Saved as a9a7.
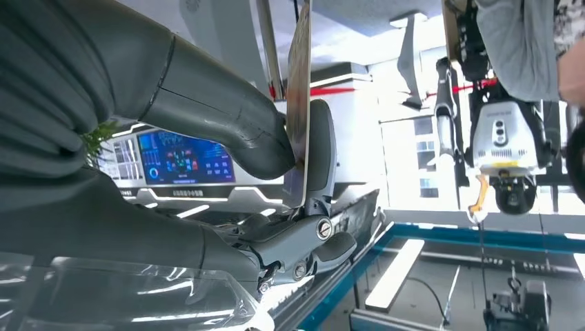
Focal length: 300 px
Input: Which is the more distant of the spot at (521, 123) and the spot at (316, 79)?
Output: The spot at (316, 79)
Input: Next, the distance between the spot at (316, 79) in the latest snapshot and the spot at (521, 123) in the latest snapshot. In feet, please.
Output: 13.9 ft
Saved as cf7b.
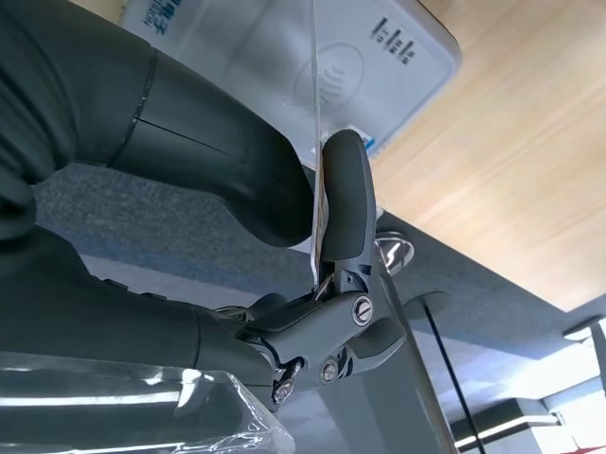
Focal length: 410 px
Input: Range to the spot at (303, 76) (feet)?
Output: 0.6 ft
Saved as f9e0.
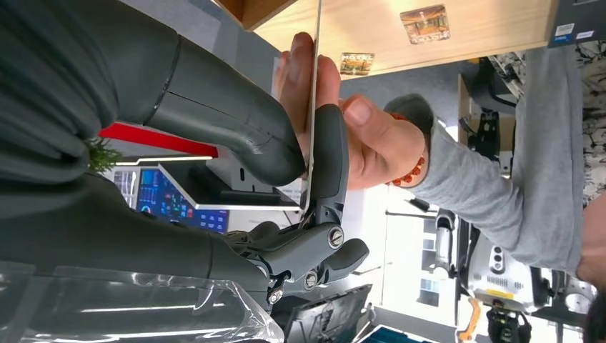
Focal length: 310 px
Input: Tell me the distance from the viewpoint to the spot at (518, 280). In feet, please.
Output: 4.8 ft
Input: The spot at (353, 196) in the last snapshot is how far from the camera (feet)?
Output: 18.4 ft
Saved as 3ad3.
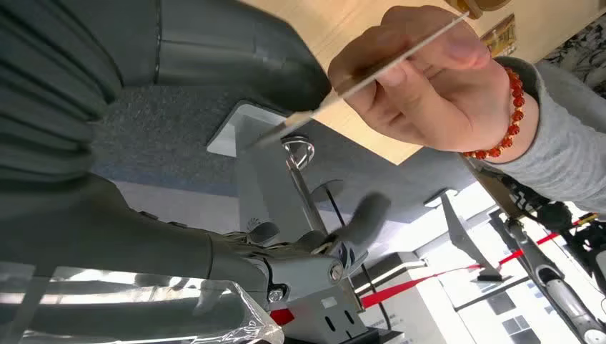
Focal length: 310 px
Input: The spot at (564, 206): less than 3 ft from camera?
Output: Nope
